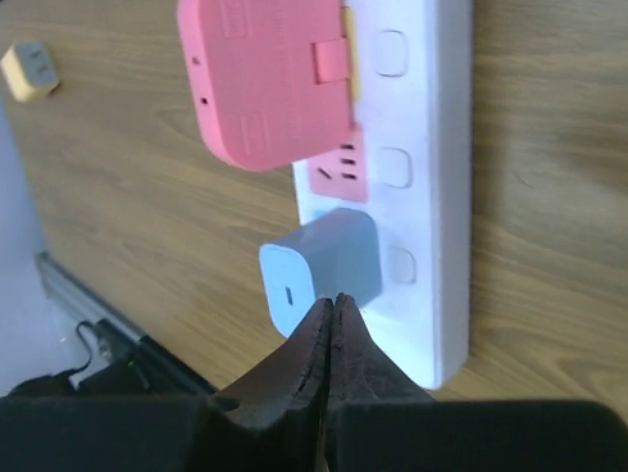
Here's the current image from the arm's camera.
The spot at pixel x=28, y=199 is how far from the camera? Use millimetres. 718 millimetres.
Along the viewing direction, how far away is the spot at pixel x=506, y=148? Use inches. 7.4 inches.
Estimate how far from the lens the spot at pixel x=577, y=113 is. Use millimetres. 166 millimetres.
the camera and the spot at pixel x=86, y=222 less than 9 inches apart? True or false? False.
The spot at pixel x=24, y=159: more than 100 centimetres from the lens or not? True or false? False.
